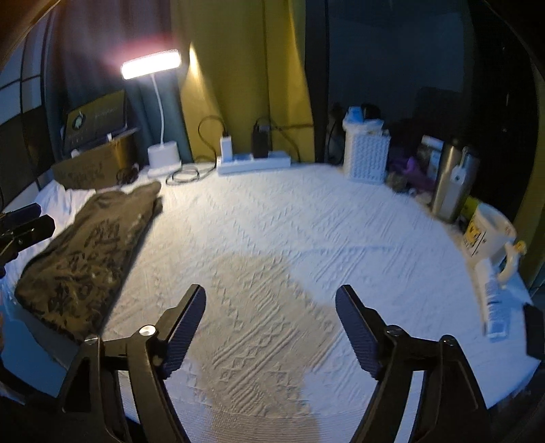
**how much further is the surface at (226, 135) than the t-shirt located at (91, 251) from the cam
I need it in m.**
0.241 m.

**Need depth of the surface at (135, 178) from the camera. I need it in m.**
0.498 m.

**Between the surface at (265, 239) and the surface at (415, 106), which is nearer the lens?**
The surface at (265, 239).

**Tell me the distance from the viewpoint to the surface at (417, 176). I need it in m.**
0.369 m.

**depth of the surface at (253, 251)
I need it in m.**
0.276 m.

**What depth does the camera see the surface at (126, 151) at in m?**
0.477 m.

